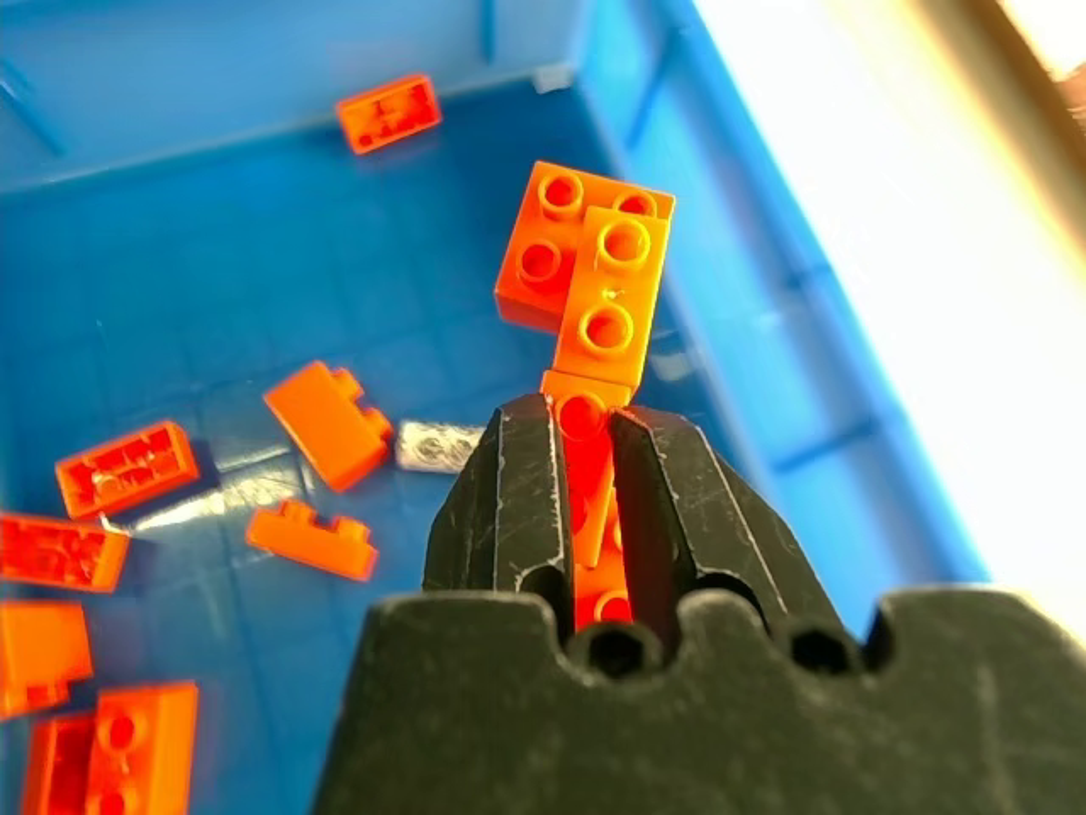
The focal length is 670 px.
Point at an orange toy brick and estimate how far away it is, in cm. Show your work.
Location: (386, 114)
Opposite edges: (343, 131), (435, 96)
Size in pixels = sqrt((435 - 343)^2 + (131 - 96)^2) = 98 px
Actual size: about 3.3 cm
Depth = focal length * actual size / size in pixels = 670 * 3.3 / 98 = 22.6 cm
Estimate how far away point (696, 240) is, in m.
0.19
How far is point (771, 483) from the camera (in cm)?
18.7
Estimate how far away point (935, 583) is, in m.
0.14
